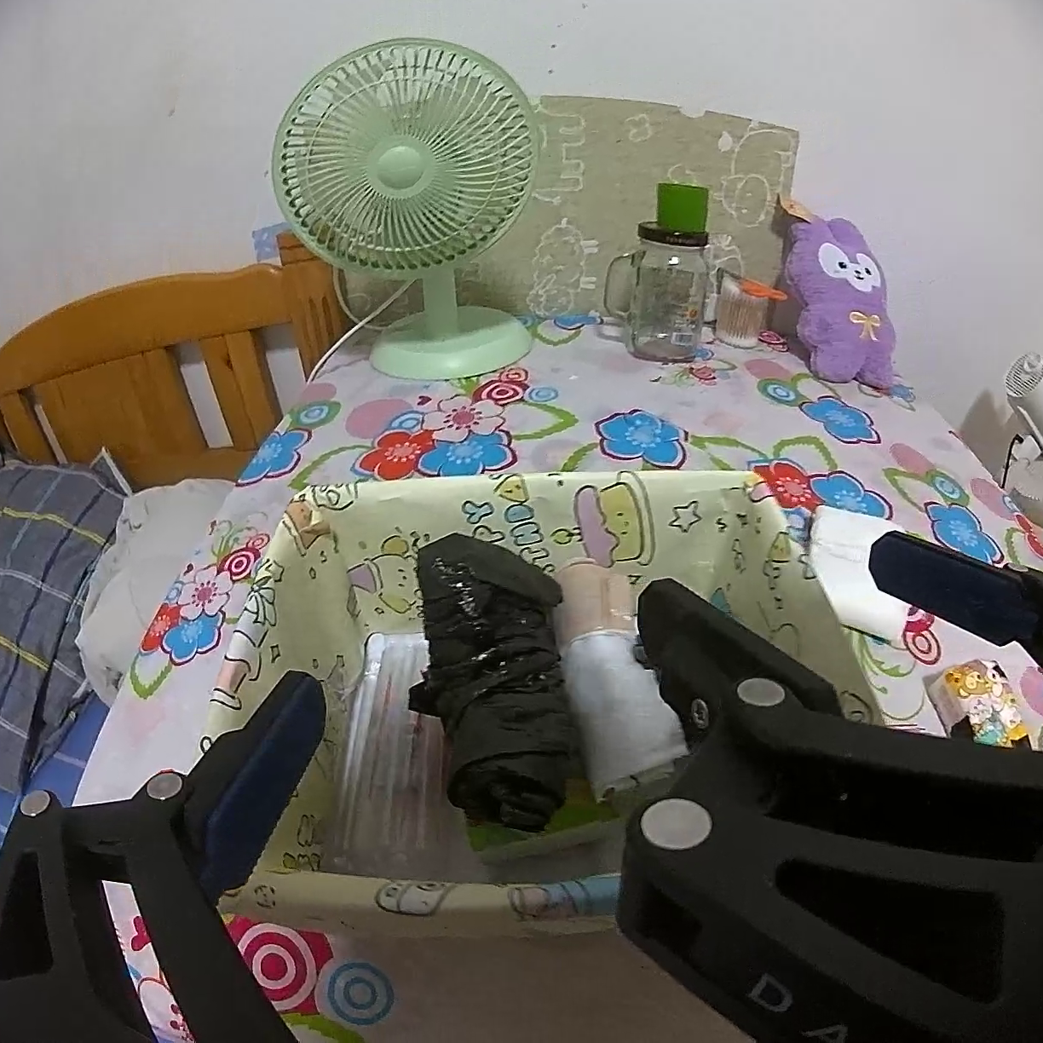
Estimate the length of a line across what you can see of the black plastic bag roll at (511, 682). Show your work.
Real span ≈ 5.1 cm
Edge pixels: (419, 682), (563, 682)
Span in pixels = 563 - 419 = 144 px
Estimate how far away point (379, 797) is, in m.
0.192
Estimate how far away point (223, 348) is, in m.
0.614
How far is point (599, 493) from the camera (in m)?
0.204
